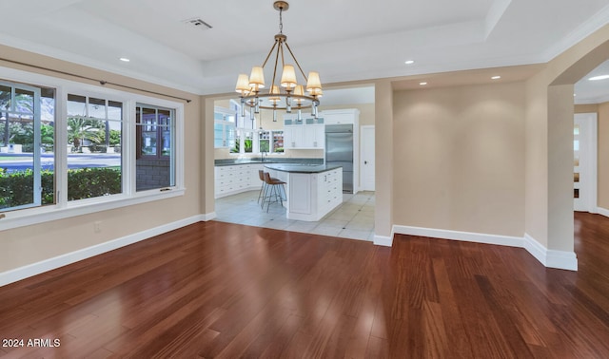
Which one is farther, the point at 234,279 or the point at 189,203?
the point at 189,203

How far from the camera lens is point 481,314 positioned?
2.23 meters

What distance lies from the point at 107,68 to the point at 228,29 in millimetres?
1694

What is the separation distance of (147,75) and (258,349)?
390 cm

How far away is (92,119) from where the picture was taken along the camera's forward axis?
3.51m

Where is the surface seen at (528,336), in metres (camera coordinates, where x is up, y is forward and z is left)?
(-1.11, 1.96, -1.58)

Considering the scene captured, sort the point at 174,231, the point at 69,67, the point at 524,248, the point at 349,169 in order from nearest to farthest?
the point at 69,67
the point at 524,248
the point at 174,231
the point at 349,169

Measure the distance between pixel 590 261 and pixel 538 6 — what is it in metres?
3.06

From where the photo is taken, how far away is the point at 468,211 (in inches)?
160

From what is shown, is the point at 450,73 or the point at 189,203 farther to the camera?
the point at 189,203

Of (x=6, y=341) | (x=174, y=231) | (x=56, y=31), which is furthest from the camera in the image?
(x=174, y=231)

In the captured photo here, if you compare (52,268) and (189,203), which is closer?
(52,268)

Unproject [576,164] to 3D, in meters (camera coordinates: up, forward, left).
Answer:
(0.31, 5.88, -5.76)

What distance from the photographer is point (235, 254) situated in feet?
11.8

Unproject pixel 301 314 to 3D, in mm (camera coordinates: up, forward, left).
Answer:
(-1087, 2223, 27)

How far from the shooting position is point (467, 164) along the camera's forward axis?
158 inches

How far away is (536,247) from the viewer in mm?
3416

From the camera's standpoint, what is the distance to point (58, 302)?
2.39 meters

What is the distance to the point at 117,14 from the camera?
2.78m

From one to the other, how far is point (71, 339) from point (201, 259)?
4.99 ft

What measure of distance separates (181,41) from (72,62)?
1.21 meters

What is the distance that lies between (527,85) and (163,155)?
17.7 ft

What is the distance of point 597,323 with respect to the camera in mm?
2107
